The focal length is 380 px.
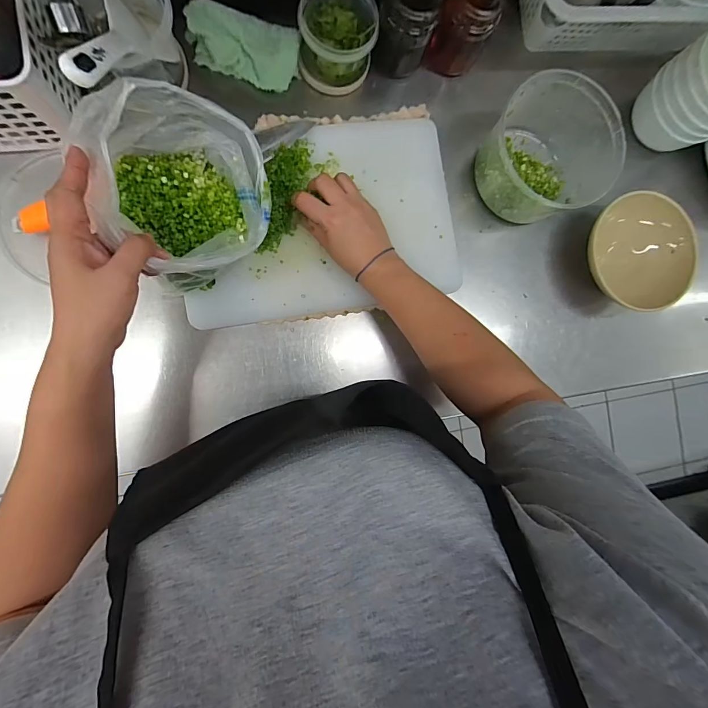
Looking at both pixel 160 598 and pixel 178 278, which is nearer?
pixel 160 598

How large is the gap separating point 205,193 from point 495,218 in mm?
348

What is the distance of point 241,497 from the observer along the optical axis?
0.209 m

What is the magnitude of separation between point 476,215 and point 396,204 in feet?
0.355

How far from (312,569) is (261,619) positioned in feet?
0.096

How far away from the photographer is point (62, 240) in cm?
26.3

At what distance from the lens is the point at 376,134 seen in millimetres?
458

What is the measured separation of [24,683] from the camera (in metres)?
0.149

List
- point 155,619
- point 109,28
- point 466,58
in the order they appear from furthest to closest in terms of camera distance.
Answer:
point 466,58 → point 109,28 → point 155,619

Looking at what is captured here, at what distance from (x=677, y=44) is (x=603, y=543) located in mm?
606

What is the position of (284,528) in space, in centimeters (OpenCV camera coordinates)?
(-3.6, 9.0, 19.9)

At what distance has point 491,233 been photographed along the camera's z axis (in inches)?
19.32

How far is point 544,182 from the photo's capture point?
1.632 feet

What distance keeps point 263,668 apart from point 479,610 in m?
0.091

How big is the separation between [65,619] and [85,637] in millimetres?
13

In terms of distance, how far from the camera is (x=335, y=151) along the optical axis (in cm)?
45.0

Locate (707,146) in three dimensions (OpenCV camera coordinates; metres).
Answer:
(0.482, -0.284, 0.524)

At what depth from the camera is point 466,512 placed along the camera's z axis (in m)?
0.191

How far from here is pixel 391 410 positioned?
34.6 cm

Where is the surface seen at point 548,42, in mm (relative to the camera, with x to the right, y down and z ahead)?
(245, -393, 485)

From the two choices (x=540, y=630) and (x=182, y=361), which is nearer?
(x=540, y=630)

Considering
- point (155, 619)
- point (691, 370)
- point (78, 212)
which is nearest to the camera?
point (155, 619)
